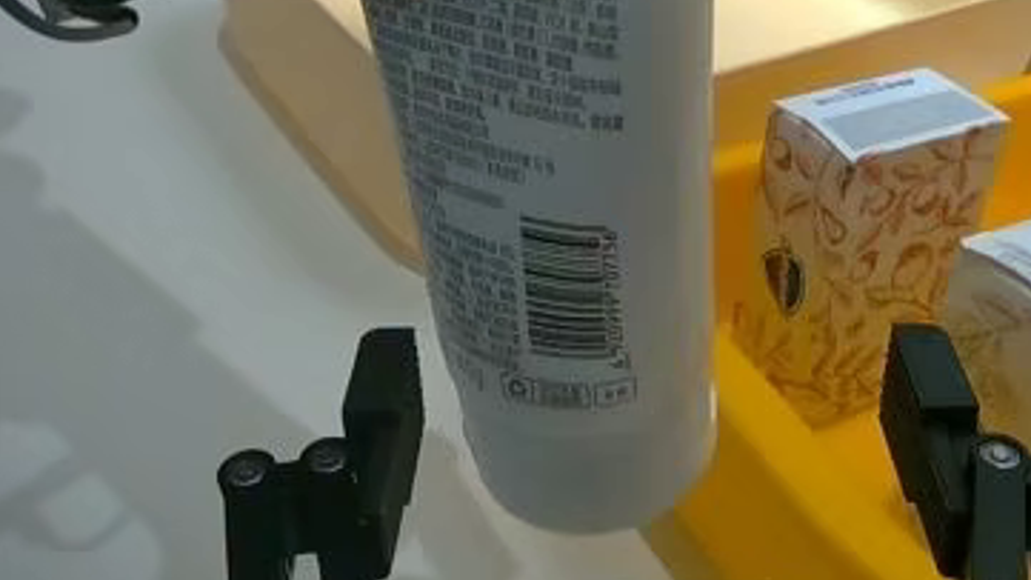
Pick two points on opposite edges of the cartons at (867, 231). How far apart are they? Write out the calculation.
Actual size ≈ 10.7 cm
Opposite edges: (834, 424), (894, 75)
Size in pixels = √((894 - 834)² + (424 - 75)²) = 354 px
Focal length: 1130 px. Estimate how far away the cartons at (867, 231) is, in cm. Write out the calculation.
Distance from the camera = focal length · actual size / size in pixels = 1130 · 10.7 / 354 = 34.2 cm
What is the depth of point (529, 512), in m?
0.198
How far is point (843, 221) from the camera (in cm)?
30.1
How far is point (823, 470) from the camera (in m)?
0.243
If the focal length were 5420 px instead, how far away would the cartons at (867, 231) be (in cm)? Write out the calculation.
Distance from the camera = focal length · actual size / size in pixels = 5420 · 10.7 / 354 = 163.8 cm
